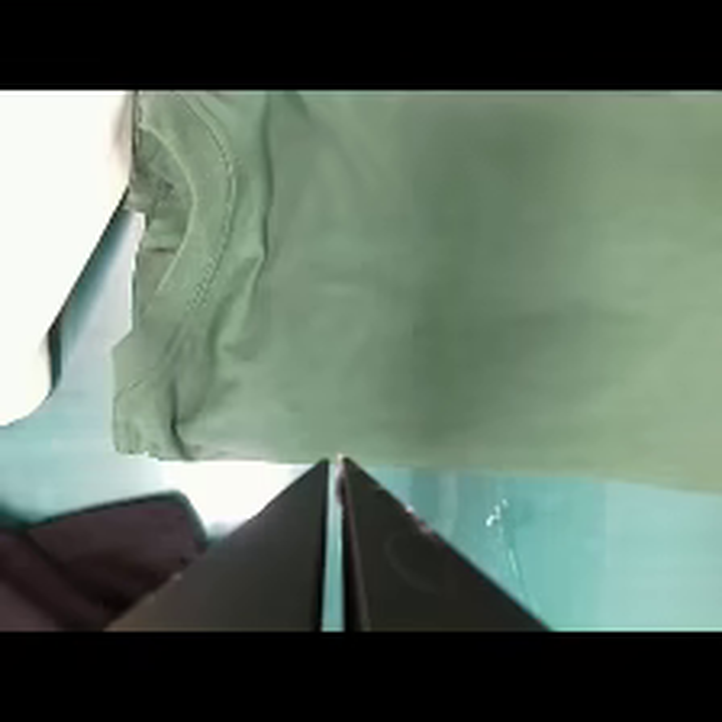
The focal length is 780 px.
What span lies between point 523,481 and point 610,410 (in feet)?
0.208

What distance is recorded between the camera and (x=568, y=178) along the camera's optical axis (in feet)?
1.187

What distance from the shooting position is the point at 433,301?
38.1cm

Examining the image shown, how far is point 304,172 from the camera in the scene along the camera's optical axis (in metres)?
0.357

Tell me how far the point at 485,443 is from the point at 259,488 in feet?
0.416

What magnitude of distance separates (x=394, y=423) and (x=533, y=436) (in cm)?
7.4

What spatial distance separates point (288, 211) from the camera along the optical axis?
1.191ft

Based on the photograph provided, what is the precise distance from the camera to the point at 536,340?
38.5 cm

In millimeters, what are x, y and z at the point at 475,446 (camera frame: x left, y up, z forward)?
(-74, -39, 414)

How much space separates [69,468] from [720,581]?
37.3 centimetres

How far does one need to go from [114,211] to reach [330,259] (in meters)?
0.109

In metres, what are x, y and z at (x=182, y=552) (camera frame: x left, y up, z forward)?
(0.087, -0.101, 0.436)

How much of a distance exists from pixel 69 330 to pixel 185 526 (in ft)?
0.413

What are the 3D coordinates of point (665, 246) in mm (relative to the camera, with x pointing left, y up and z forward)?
(-158, 61, 371)

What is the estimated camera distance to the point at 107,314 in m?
0.410

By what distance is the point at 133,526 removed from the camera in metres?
0.435

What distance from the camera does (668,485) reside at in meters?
0.427

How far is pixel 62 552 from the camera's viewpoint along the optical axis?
16.91 inches
